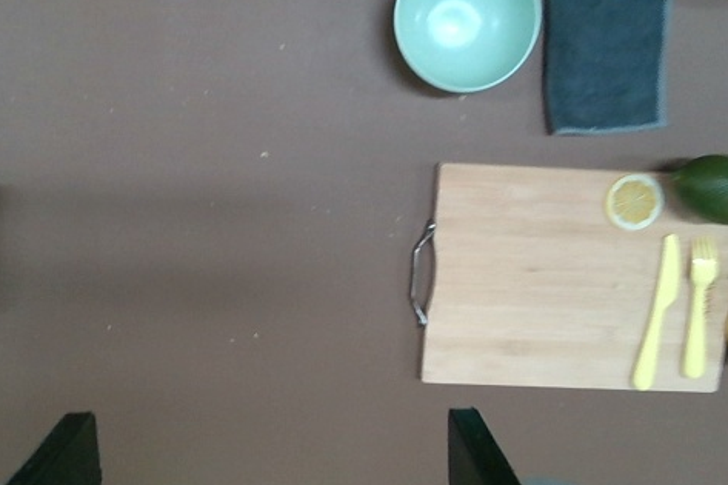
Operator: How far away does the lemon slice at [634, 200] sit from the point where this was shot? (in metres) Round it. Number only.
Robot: 0.61
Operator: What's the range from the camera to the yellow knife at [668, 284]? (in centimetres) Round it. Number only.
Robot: 62
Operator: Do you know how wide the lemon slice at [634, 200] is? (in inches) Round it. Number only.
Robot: 2
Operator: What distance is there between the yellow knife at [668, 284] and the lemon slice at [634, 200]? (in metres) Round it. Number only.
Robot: 0.10
